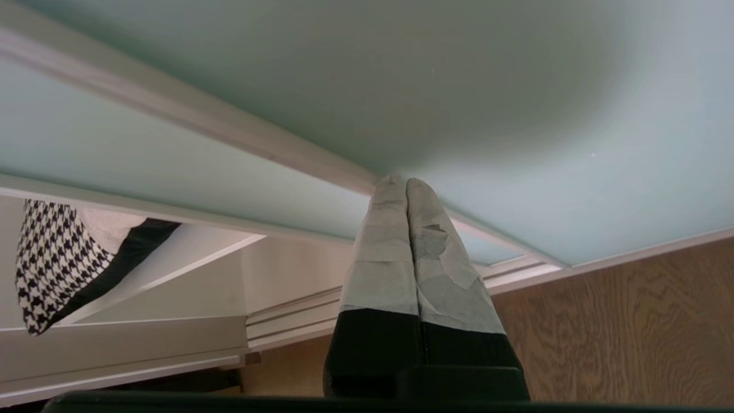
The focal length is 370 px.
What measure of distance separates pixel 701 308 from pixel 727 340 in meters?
0.053

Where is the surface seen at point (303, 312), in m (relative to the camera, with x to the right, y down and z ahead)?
(-0.161, 0.279, 0.971)

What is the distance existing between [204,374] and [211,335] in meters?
0.198

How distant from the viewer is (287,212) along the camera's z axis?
239 mm

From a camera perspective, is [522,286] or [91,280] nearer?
[91,280]

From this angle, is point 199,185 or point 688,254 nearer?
point 199,185

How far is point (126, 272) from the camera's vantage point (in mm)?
521

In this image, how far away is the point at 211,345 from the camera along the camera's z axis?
96.1 centimetres

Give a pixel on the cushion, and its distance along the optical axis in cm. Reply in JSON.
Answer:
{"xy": [51, 258], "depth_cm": 50.0}

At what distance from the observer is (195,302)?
3.106 ft

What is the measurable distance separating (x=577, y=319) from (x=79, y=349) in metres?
0.970

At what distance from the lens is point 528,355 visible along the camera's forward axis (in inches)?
28.63

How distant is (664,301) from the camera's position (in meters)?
0.623

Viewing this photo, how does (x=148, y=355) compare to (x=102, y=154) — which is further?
(x=148, y=355)

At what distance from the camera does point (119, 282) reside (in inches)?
21.67

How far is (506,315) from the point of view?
2.472ft

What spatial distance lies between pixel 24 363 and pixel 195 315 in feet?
1.070

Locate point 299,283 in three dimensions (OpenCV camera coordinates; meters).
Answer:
(-0.173, 0.205, 0.993)
